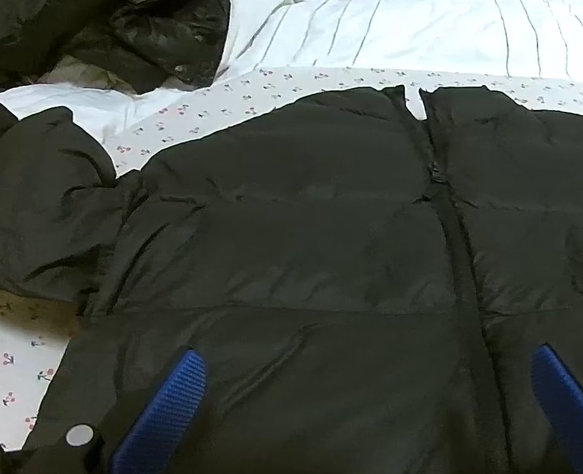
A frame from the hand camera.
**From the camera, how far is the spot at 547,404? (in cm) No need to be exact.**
9 cm

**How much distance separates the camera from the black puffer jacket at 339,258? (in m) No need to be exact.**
0.22 m

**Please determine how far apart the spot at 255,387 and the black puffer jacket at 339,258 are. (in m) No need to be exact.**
0.09 m

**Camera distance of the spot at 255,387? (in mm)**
163 mm

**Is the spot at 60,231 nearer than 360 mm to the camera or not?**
yes

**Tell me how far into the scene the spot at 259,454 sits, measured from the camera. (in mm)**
142 mm

